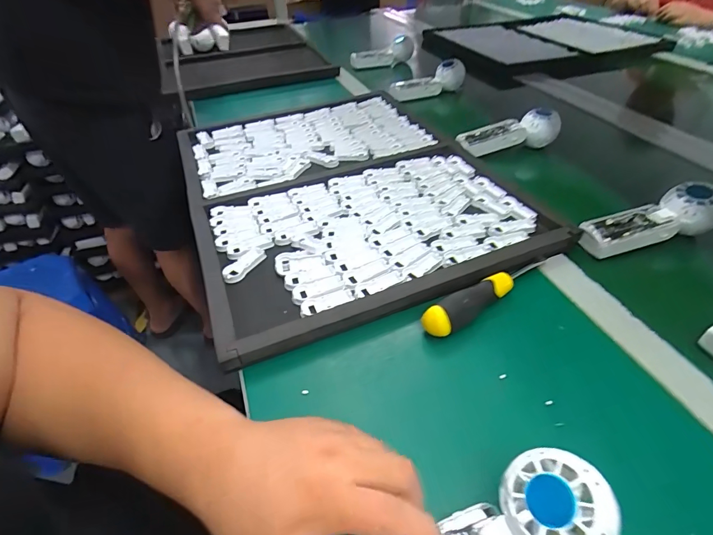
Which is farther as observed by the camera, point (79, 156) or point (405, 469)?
point (79, 156)

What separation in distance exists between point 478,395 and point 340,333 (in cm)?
14.3

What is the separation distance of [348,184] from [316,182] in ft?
0.161

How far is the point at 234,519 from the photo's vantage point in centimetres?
24.0

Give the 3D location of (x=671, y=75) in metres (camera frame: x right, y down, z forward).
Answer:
(1.068, -0.651, 1.357)

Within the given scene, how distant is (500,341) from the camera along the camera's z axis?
15.38 inches

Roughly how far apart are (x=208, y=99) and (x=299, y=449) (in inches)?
34.76

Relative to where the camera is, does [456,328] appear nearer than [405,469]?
No

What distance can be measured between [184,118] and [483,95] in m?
0.731

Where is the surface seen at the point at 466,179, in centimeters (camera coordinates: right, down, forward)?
(16.1, -12.8, 58.4)

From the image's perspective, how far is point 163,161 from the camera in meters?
0.820

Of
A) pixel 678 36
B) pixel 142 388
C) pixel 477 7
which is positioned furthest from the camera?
pixel 477 7

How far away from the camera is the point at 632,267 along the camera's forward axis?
494 millimetres

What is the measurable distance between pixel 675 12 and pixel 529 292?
1321mm

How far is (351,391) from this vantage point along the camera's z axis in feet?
1.187

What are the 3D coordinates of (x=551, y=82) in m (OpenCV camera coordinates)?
(0.461, -0.436, 0.944)

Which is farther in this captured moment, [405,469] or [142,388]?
[142,388]

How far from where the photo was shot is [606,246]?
468mm

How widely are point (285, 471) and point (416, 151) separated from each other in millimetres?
520

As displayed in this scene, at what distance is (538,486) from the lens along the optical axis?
0.242 meters

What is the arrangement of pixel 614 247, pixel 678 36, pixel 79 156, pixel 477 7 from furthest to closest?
pixel 477 7 → pixel 678 36 → pixel 79 156 → pixel 614 247

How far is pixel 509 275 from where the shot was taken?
441 mm

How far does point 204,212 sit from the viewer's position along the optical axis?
0.547 m
